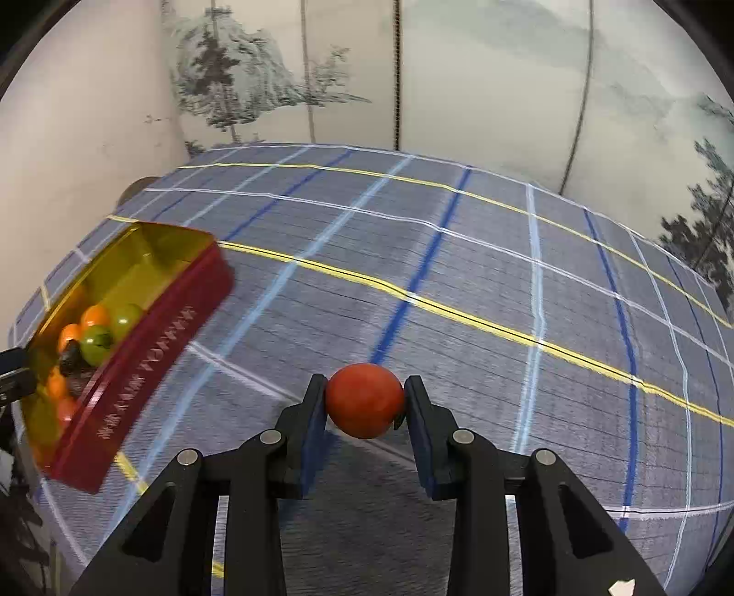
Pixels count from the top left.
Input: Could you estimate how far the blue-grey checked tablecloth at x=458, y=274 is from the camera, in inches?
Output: It's 9.0 in away.
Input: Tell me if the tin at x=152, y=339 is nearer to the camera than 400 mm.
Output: yes
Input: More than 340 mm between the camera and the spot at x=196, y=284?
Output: no
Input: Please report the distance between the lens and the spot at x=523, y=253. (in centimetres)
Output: 24.8 cm from the camera.
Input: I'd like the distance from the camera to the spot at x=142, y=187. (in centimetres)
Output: Somewhere near 113.1 cm.
